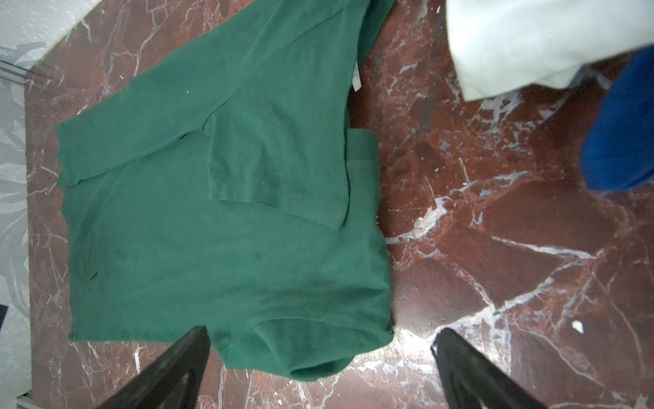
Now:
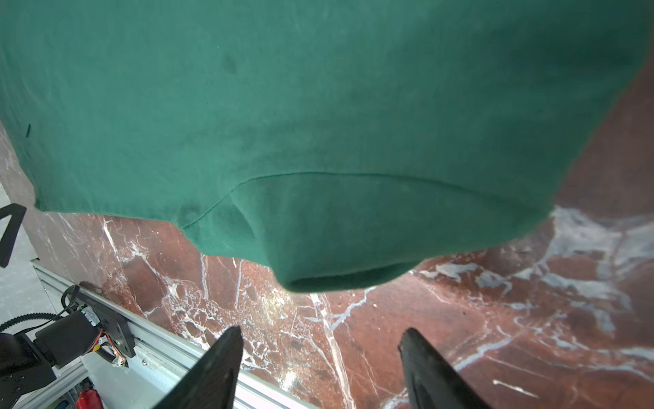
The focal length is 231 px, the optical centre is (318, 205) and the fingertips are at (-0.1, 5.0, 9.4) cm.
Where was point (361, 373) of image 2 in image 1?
out of view
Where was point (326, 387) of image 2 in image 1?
out of view
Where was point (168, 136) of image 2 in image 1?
[216, 289]
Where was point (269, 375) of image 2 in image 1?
out of view
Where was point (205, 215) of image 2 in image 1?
[235, 340]
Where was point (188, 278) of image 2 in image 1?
[206, 393]
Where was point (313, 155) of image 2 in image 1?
[298, 310]
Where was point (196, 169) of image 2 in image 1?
[232, 309]
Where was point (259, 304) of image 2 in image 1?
[263, 407]
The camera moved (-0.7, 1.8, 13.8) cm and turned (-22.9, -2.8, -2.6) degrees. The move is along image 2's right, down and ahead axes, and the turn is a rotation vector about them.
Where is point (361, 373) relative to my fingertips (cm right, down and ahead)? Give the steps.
Match in image 1: out of view, so can't triangulate
Estimated depth: about 15.7 cm
Right of the camera: about 2.9 cm
Down from the camera: about 10.6 cm
Offset = (right, down, depth) - fingertips = (2.9, 10.6, 15.7) - (-0.1, 5.0, 9.4) = (3.0, 5.6, 6.3) cm
Between the fingers? no
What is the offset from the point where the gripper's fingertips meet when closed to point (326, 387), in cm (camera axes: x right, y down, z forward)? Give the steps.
Match in image 1: out of view, so can't triangulate
Estimated depth: about 17.9 cm
Right of the camera: about 0.6 cm
Down from the camera: about 13.2 cm
Offset = (right, down, depth) - fingertips = (0.6, 13.2, 17.9) - (-0.1, 5.0, 9.4) = (0.7, 8.2, 8.5) cm
Between the fingers? no
